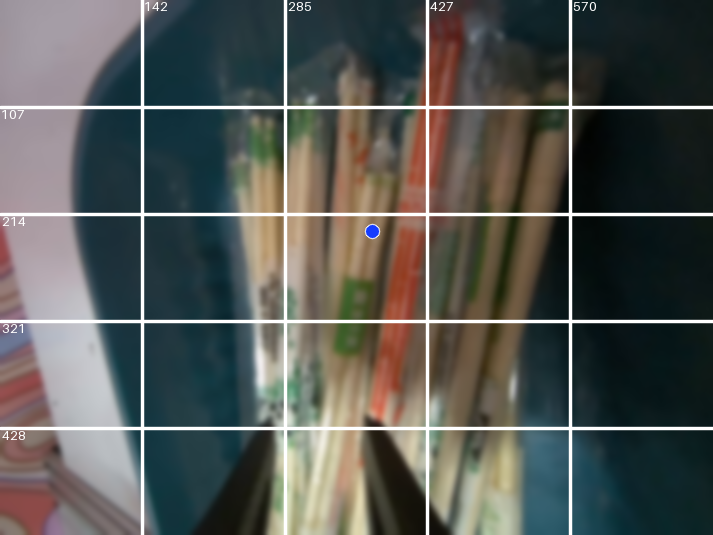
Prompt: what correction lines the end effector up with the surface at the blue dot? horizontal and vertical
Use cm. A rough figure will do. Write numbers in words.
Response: Two centimetres to the right and five centimetres up

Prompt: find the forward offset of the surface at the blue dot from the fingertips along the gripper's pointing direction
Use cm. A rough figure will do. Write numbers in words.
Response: Four centimetres

